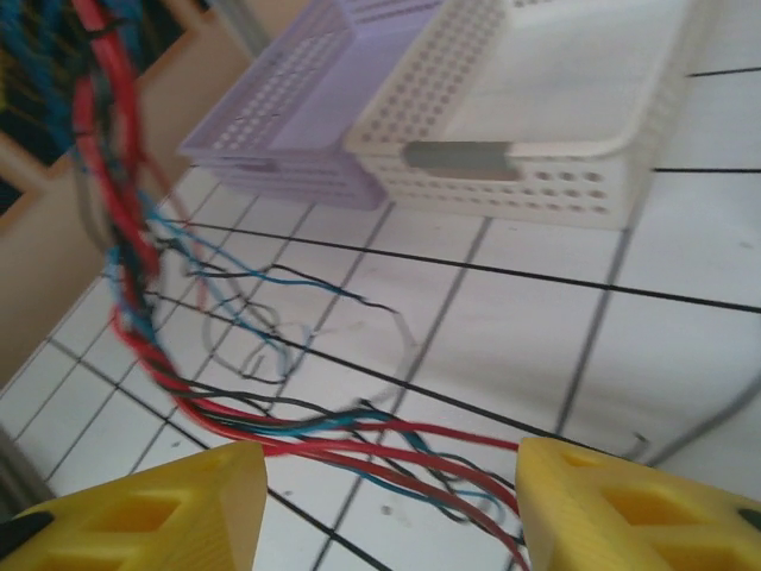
Relative to my fingertips, how far to the side is the white basket located at [527, 110]?
[A] 127 mm right
[B] 127 mm left
-> A
Determine if the end effector, advanced 900 mm along its pointing direction, would still be short of the white basket located at [527, 110].
[A] Yes
[B] No
-> B
